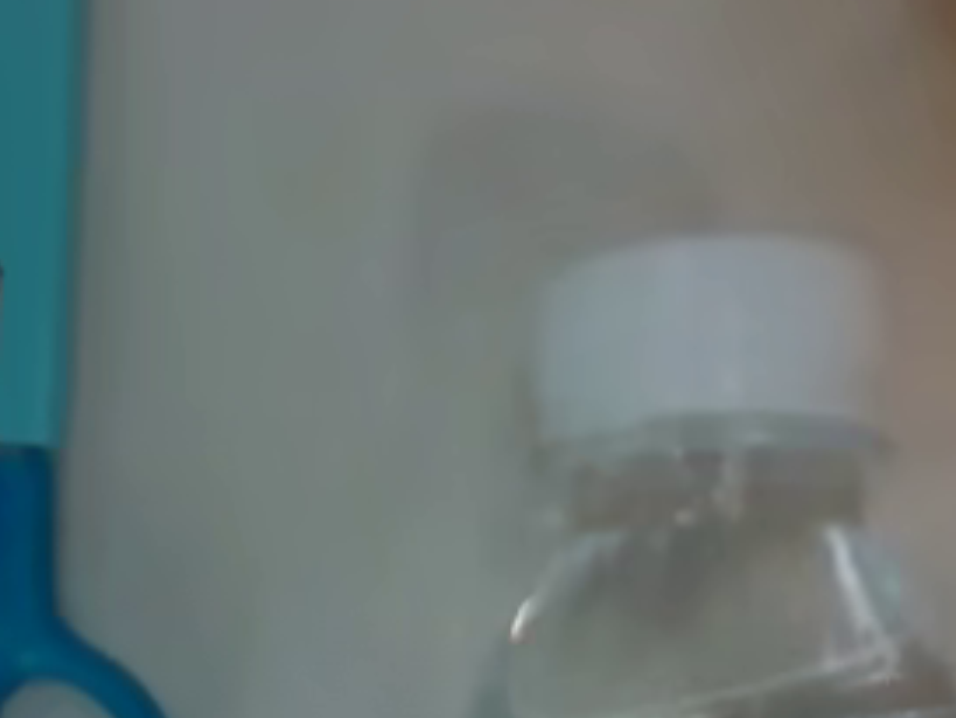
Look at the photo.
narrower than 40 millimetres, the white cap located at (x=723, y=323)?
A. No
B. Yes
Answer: B.
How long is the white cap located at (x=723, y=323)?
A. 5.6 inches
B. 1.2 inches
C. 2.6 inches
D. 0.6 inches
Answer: B.
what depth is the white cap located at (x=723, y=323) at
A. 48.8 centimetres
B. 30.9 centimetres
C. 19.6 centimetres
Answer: C.
